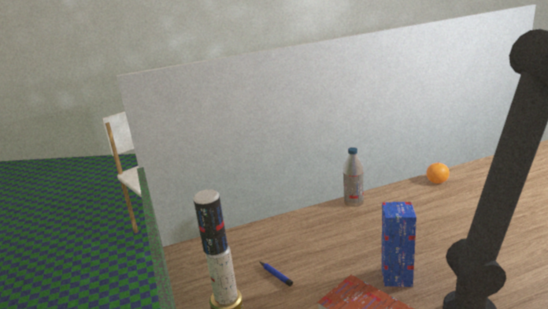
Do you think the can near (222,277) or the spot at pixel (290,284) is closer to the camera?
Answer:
the can near (222,277)
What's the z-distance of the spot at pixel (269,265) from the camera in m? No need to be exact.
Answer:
1.22 m
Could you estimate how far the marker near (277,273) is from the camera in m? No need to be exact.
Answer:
1.18 m
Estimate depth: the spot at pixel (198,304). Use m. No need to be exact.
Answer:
1.12 m
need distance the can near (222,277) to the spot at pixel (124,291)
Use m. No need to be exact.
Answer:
1.80 m
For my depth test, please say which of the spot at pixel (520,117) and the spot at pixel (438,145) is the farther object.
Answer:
the spot at pixel (438,145)
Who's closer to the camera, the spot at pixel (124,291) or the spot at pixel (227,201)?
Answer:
the spot at pixel (227,201)
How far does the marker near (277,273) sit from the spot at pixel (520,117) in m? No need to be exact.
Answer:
0.70 m
